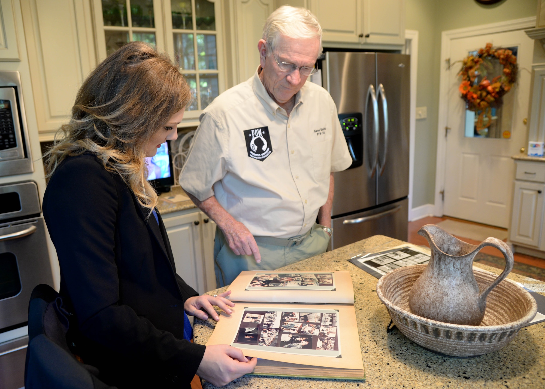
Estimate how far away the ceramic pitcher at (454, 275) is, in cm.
78.3
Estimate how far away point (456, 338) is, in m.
0.784
